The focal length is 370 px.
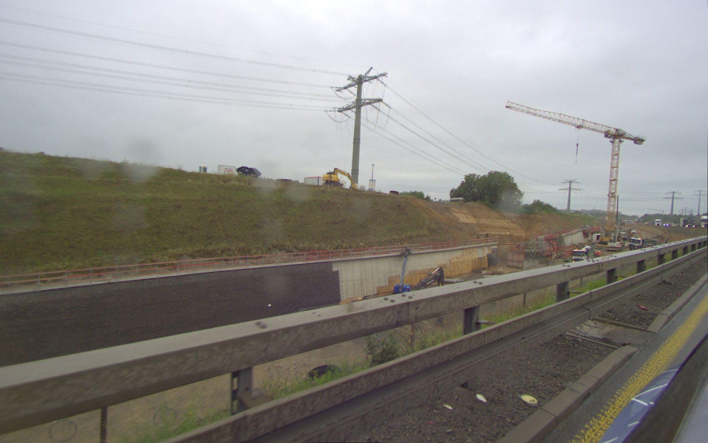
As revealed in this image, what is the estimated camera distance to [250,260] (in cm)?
4049

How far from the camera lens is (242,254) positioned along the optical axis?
4373cm

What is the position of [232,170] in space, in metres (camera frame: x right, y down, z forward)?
(-24.33, -9.36, 75.98)

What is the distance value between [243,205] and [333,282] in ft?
55.0

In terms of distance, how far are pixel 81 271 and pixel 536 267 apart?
243ft

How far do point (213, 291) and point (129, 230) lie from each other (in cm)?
1177

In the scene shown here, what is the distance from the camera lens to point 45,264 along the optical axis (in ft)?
106

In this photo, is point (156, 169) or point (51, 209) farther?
point (156, 169)

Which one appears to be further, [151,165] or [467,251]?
[467,251]

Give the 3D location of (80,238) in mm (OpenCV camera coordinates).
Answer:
(-26879, 2012, 36679)

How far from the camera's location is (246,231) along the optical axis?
1859 inches

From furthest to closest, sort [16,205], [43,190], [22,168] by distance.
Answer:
[22,168], [43,190], [16,205]

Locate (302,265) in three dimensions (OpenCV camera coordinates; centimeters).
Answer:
(-570, 564, 4485)

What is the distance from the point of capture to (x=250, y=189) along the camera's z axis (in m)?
56.0

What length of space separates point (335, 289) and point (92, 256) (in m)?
26.7

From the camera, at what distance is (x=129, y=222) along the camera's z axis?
134ft

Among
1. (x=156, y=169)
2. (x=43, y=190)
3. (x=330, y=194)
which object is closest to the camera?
(x=43, y=190)

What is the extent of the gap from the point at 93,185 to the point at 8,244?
1213 cm

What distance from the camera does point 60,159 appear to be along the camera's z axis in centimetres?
4833

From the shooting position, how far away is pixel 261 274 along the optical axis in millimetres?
41396

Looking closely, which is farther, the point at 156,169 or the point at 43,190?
the point at 156,169

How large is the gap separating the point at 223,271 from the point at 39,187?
22449 millimetres

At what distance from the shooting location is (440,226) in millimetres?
73985
